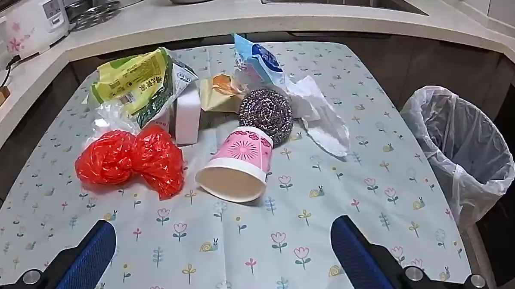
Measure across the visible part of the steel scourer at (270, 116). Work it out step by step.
Actual size: about 7.8 cm
Opposite edges: (242, 98), (291, 129)
Size in pixels = sqrt((291 - 242)^2 + (129 - 98)^2) = 58 px
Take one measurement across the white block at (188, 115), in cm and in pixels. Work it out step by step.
Actual size: about 8.3 cm
Opposite edges: (185, 145), (191, 86)
Size in pixels = sqrt((191 - 185)^2 + (145 - 86)^2) = 59 px
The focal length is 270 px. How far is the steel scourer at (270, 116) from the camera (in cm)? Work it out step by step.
Distance = focal length * actual size / size in pixels = 270 * 7.8 / 58 = 36.3 cm
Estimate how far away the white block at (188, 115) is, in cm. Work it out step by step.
Distance = focal length * actual size / size in pixels = 270 * 8.3 / 59 = 38.0 cm
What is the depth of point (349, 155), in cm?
32.4
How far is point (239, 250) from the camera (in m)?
0.26
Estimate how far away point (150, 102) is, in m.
0.40
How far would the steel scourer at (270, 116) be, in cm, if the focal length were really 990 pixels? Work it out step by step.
Distance = focal length * actual size / size in pixels = 990 * 7.8 / 58 = 133.1 cm
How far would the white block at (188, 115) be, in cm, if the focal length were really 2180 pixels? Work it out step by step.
Distance = focal length * actual size / size in pixels = 2180 * 8.3 / 59 = 306.7 cm
